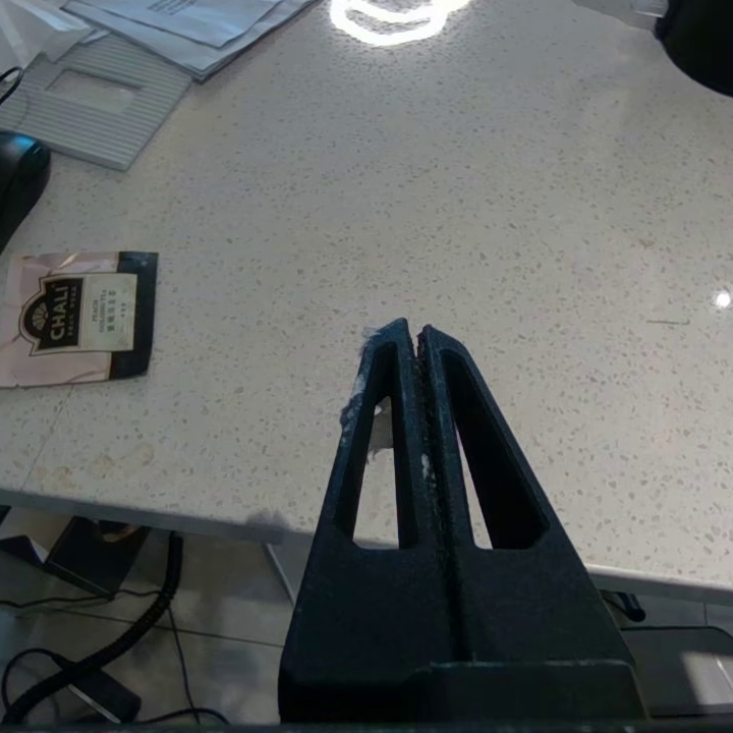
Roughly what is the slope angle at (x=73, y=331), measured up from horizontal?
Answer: 9 deg
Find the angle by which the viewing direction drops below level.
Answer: 61 deg
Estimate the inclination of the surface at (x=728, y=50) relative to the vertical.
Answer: 6 deg
